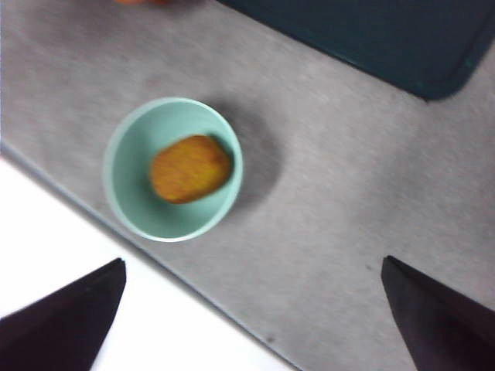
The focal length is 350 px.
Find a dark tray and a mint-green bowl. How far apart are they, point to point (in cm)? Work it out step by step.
Dark tray: pixel (423, 45), depth ≈ 29.9 cm
Mint-green bowl: pixel (165, 120), depth ≈ 31.7 cm
Difference across the image ≈ 23.2 cm
Depth difference = 31.7 - 29.9 = 1.8 cm
Straight-line distance = sqrt(difference across the image^2 + depth difference^2) = sqrt(23.2^2 + 1.8^2) = 23.3 cm
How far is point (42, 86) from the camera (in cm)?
38.9
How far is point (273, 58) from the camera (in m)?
0.333
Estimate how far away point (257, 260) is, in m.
0.322
